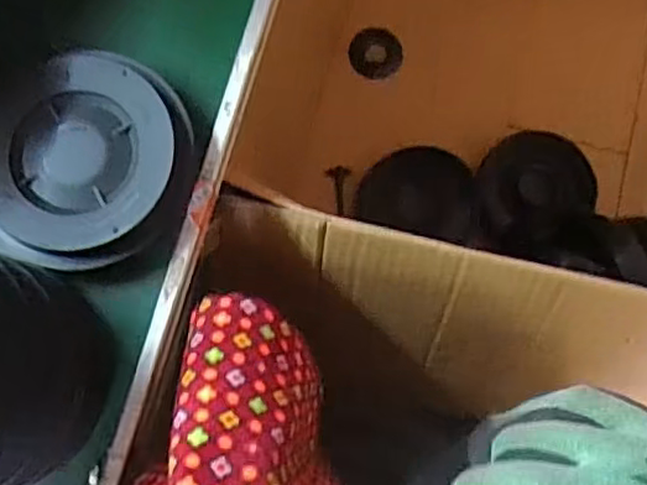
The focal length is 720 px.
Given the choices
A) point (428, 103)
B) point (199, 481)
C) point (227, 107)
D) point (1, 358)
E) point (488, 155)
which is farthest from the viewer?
point (428, 103)

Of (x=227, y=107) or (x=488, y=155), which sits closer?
(x=227, y=107)

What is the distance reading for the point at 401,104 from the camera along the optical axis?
84.6 centimetres

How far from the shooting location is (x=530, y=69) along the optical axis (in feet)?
2.805

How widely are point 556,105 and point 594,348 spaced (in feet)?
1.478

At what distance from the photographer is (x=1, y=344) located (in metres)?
0.366

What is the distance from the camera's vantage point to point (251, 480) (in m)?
0.286

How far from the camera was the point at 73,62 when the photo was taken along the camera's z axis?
39.8cm

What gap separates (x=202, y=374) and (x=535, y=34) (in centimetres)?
69.3

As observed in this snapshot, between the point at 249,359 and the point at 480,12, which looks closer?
the point at 249,359

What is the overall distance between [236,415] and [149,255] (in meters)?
0.133

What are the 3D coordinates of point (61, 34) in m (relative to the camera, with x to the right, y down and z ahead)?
(-0.157, -0.125, 0.433)

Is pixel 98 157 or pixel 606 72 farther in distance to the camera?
pixel 606 72

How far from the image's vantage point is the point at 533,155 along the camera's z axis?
0.768 m

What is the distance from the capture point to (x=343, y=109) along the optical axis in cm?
82.7

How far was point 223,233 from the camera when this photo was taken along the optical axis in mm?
454

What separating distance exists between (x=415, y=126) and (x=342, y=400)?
13.58 inches

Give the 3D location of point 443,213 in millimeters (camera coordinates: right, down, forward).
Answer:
(125, -30, 743)

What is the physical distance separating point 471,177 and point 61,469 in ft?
1.704

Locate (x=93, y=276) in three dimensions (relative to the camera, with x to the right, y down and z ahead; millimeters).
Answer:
(-125, 18, 392)

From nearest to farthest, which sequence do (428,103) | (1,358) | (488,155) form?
(1,358) < (488,155) < (428,103)

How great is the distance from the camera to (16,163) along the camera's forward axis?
1.293ft

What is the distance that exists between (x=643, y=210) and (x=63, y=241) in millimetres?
622
